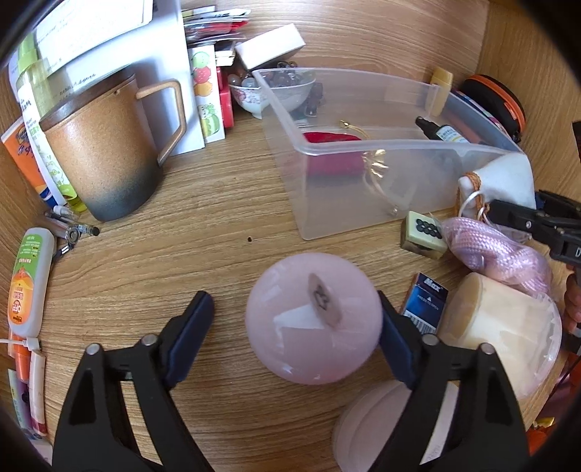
* **pixel (363, 378) vs pixel (209, 128) closest:** Pixel (363, 378)
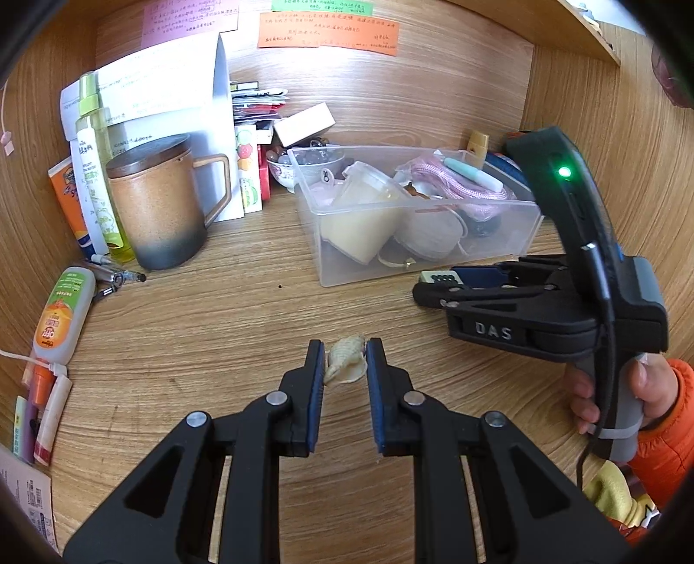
* **pixel (483, 143) vs pixel (202, 271) closest:** Pixel (202, 271)
